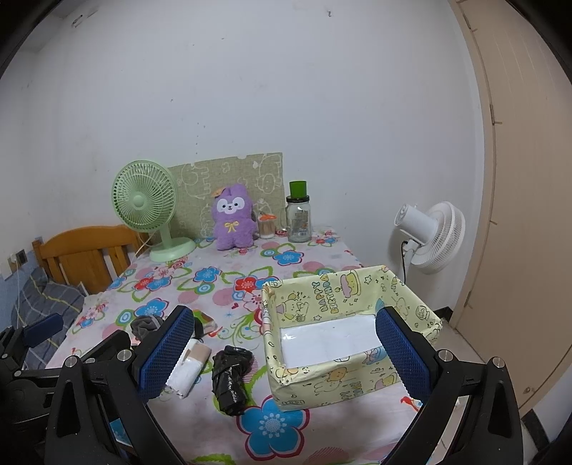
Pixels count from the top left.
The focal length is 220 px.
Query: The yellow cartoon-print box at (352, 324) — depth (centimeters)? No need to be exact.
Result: Roughly 33 centimeters.
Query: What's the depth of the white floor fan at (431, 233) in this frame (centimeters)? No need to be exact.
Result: Around 66 centimeters.
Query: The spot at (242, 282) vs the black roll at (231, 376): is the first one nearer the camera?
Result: No.
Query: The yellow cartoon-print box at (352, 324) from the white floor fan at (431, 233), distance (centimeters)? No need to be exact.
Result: 56 centimeters
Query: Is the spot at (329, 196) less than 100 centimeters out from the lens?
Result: Yes.
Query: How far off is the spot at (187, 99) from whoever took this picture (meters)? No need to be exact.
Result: About 0.60 meters from the camera.
